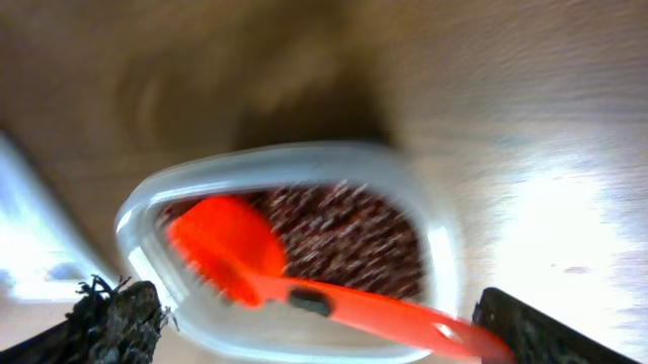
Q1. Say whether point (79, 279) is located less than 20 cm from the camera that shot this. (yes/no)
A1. No

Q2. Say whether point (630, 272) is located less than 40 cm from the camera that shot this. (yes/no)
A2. Yes

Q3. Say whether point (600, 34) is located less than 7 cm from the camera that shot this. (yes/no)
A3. No

